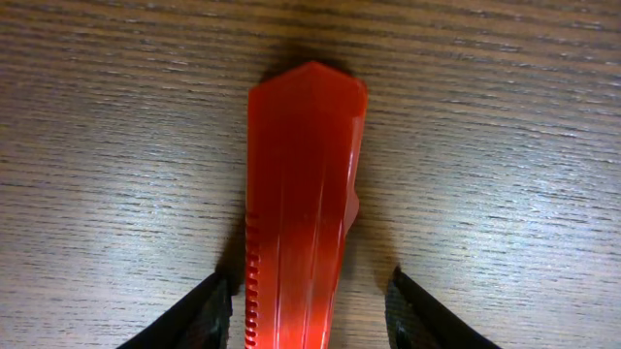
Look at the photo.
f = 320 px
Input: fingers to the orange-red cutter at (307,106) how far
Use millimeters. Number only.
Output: 58
